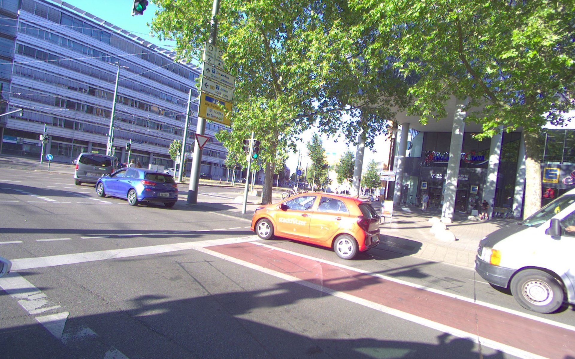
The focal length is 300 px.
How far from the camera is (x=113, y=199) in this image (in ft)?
42.4

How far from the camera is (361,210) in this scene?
714cm

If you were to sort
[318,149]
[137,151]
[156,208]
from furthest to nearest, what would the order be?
[137,151]
[318,149]
[156,208]

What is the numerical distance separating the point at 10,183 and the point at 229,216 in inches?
408

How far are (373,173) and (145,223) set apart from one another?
48.9 m

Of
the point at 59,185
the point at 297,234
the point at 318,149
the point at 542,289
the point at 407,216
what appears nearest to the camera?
the point at 542,289

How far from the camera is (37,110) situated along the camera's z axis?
157ft

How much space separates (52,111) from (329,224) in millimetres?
59974

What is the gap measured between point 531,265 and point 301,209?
16.1ft

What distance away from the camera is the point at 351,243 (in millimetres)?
6972

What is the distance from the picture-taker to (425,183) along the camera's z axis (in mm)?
34872

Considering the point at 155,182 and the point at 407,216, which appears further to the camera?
the point at 407,216

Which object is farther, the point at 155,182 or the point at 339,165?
the point at 339,165

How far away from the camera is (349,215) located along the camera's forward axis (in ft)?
23.4

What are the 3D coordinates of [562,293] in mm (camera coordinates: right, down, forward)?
(4440, 1661, 4793)

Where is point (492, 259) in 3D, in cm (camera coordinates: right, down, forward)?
(373, 126, 541)

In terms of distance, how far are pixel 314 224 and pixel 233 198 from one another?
49.1ft

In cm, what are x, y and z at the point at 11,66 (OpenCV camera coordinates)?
(-4272, -1793, 4557)

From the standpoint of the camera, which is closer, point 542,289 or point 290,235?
point 542,289

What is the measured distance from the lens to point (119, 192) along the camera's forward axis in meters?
12.1

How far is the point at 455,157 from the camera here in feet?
74.8

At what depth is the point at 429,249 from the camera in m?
9.43

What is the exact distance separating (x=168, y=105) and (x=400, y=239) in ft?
217
